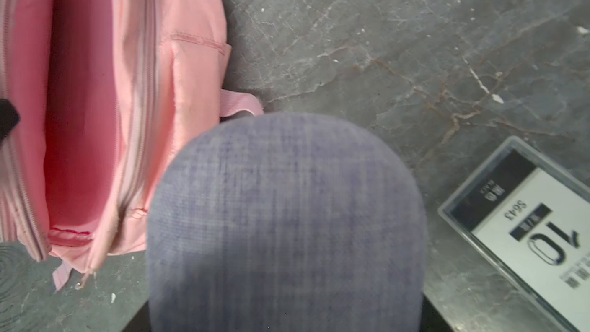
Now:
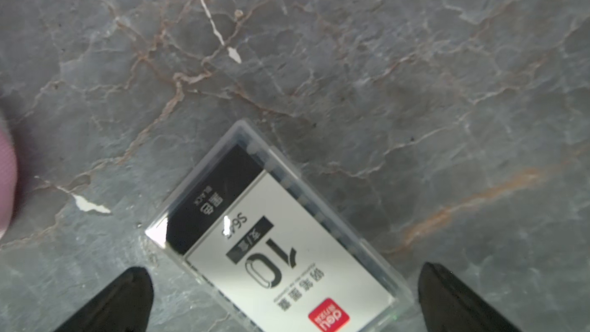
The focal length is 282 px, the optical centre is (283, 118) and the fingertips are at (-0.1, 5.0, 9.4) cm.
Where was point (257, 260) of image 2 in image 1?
[539, 239]
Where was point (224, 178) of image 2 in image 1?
[504, 174]
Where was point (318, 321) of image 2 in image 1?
out of view
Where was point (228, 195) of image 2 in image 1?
[508, 187]
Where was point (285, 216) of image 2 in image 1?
[563, 204]
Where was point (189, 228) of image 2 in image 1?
[476, 210]
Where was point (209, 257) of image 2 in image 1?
[493, 234]
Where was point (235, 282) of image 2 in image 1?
[518, 256]
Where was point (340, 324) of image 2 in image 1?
out of view
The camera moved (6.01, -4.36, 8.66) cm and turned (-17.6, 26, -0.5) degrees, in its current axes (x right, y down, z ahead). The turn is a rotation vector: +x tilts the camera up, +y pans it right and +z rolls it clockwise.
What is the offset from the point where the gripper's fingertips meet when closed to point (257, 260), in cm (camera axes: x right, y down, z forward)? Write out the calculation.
Match in image 1: (539, 239)
Lens distortion: small
With the camera's turn undone = (539, 239) rotated by (17.6, -26, 0.5) degrees = (356, 131)
Shift in y = 131 - 260 = -129 px
Pixels from centre = 131 - 118 = 13 px
Depth = (focal length · move down - pixels from centre · move ahead) / shift = (282 · (-4.36) - 13 · 8.66) / (-129) = (-1229.52 - 112.58) / (-129) = -1342.1 / (-129) = 10.4 cm
Right of the camera ≈ -1.0 cm
Down from the camera ≈ 4.9 cm
Offset = (right, down, depth) - fingertips = (-1.0, 4.9, 10.4) - (-0.1, 5.0, 9.4) = (-0.9, -0.1, 1.0) cm
Between the fingers? maybe
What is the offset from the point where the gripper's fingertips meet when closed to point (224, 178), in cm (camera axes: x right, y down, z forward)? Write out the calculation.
Match in image 1: (504, 174)
Lens distortion: small
With the camera's turn undone = (504, 174) rotated by (17.6, -26, 0.5) degrees = (342, 84)
Shift in x = 342 - 224 = 118 px
Pixels from centre = 342 - 283 = 59 px
Depth = (focal length · move right - pixels from centre · move ahead) / shift = (282 · 6.01 - 59 · 8.66) / 118 = (1694.82 - 510.94) / 118 = 1183.88 / 118 = 10.0 cm
Right of the camera = (x - centre x) · depth / focal length = (224 - 283) · 10.0 / 282 = -2.1 cm
Down from the camera = (y - centre y) · depth / focal length = (178 - 118) · 10.0 / 282 = 2.1 cm
Offset = (right, down, depth) - fingertips = (-2.1, 2.1, 10.0) - (-0.1, 5.0, 9.4) = (-2.0, -2.9, 0.6) cm
Between the fingers? no
